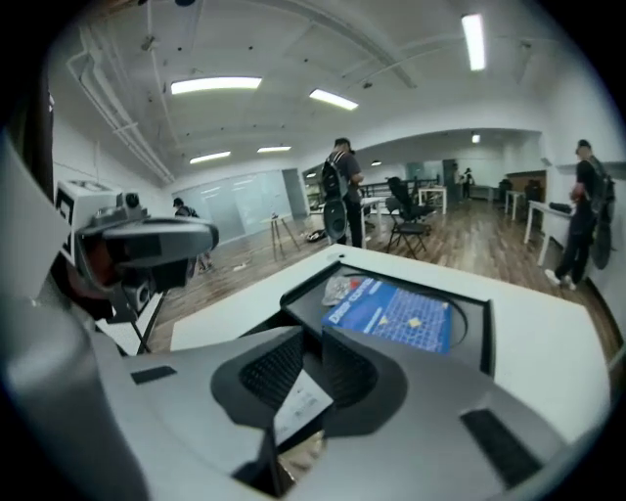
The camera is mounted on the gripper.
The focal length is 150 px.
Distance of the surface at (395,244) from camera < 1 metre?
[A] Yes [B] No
B

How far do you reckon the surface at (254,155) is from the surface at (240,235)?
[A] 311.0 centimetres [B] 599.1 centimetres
A

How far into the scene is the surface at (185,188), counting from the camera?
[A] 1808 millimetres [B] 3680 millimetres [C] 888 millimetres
B

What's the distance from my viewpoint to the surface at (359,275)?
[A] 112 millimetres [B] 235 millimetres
B

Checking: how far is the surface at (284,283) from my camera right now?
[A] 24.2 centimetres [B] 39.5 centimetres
B

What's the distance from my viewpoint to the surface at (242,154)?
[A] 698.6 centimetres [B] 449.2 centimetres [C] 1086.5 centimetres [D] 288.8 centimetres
B

